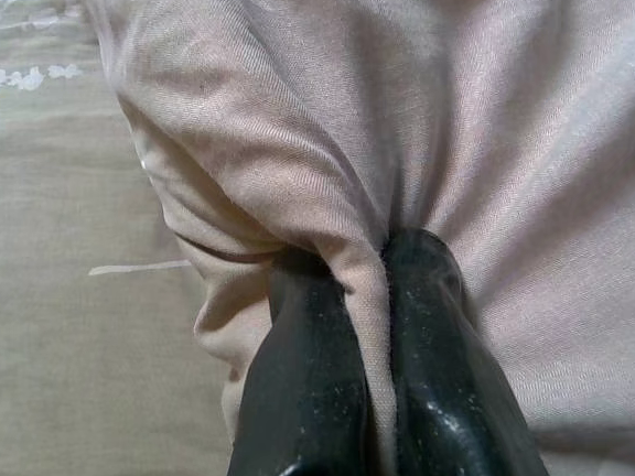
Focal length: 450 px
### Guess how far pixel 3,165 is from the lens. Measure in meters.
0.19

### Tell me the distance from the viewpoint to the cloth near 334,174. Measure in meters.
0.07

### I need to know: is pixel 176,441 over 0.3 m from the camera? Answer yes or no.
No.

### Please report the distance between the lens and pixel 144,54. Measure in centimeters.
9

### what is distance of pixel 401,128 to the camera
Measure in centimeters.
9

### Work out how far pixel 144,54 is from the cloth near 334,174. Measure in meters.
0.05

